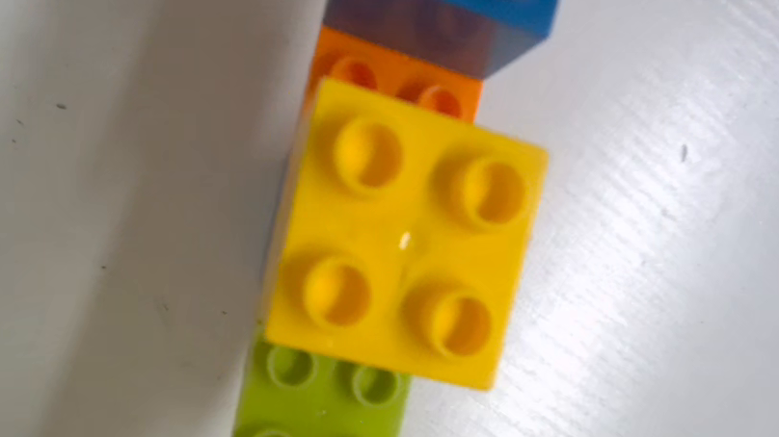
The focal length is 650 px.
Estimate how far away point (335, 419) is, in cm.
11.3
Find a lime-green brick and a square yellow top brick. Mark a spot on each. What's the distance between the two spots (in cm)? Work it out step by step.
Lime-green brick: at (317, 407), depth ≈ 11.2 cm
Square yellow top brick: at (414, 191), depth ≈ 9.0 cm
Offset in the image plane ≈ 3.5 cm
Depth offset = 11.2 - 9.0 = 2.2 cm
Distance = √(offset in the image plane² + depth offset²) = √(3.5² + 2.2²) = 4.1 cm
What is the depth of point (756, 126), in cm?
19.7
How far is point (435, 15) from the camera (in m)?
0.096
